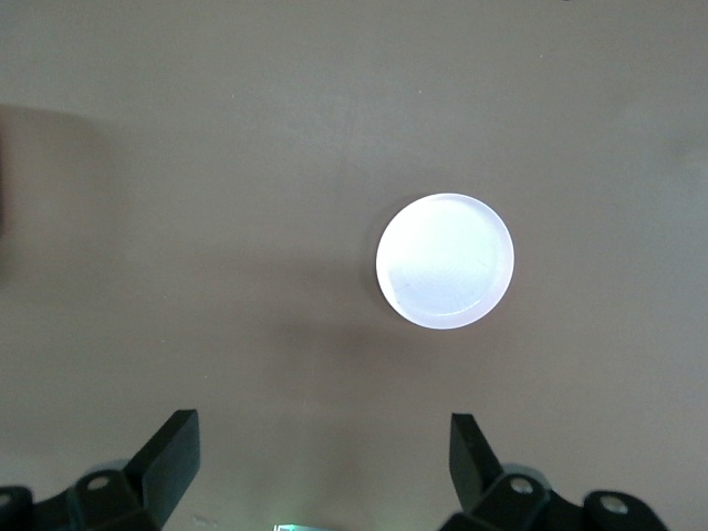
* **true distance point (153, 62) to point (136, 365) (centimetres):** 41.1
* **front-most of point (676, 501), point (653, 22):** point (653, 22)
* **point (153, 62) camera range (centimetres):** 53.4
* **point (665, 366) camera range (centimetres):** 62.6
